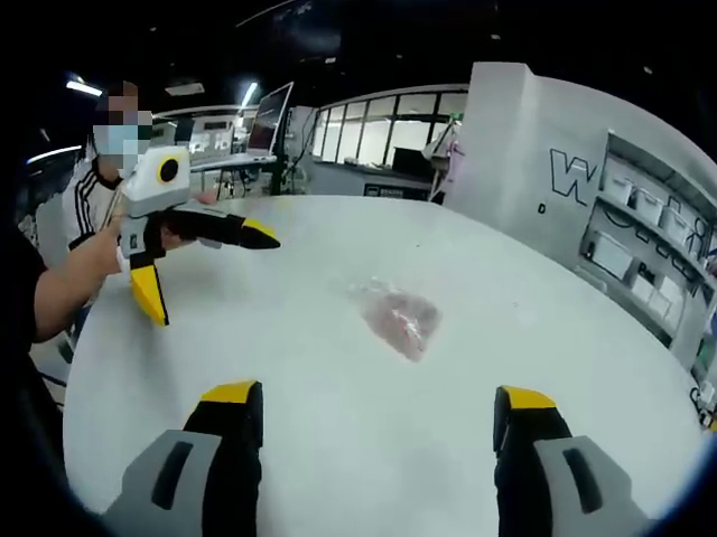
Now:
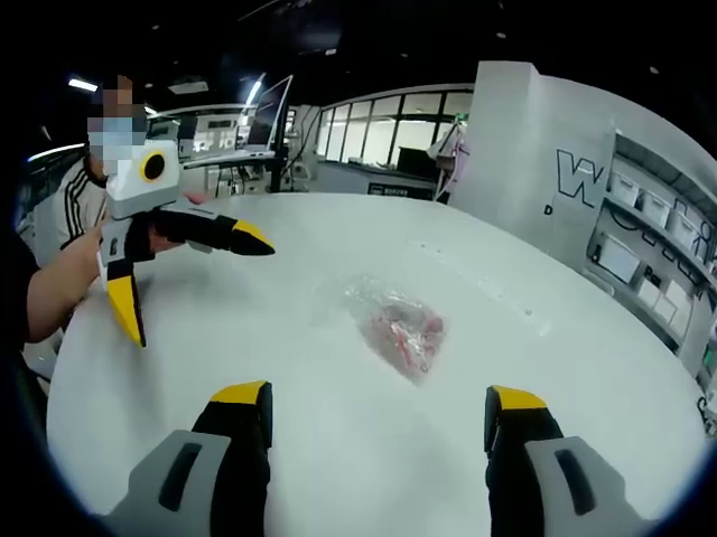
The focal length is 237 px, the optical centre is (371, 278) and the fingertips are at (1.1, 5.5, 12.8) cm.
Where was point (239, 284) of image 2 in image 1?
[246, 280]
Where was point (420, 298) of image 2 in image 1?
[417, 295]
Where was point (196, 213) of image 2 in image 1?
[207, 212]
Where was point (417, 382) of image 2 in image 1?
[413, 372]
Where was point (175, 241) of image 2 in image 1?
[186, 238]
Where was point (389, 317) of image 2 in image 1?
[389, 311]
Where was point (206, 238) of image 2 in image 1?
[217, 235]
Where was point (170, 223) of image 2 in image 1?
[182, 222]
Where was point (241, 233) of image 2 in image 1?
[250, 229]
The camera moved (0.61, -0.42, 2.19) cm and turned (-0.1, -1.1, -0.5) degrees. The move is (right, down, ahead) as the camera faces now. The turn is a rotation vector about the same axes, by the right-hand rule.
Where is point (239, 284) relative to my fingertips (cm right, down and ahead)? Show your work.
In image 1: (246, 280)
Lens distortion: too large to triangulate
Estimated depth ~ 24.1 cm
Right of the camera ~ -15.1 cm
Down from the camera ~ 0.7 cm
From the fingertips = (right, down, depth) - fingertips = (-15.1, 0.7, 24.1) - (1.1, 5.5, 12.8) = (-16.2, -4.8, 11.3) cm
Between the fingers? no
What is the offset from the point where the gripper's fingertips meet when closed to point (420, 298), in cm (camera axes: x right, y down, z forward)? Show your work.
In image 1: (417, 295)
Lens distortion: small
With the camera's turn undone = (417, 295) rotated by (0.1, 1.1, 0.5) degrees = (422, 295)
Disparity in y = 295 - 298 = -3 px, too small to triangulate
Estimated depth ~ 29.1 cm
Right of the camera ~ 6.2 cm
Down from the camera ~ 2.4 cm
From the fingertips = (right, down, depth) - fingertips = (6.2, 2.4, 29.1) - (1.1, 5.5, 12.8) = (5.1, -3.1, 16.3) cm
Between the fingers? no
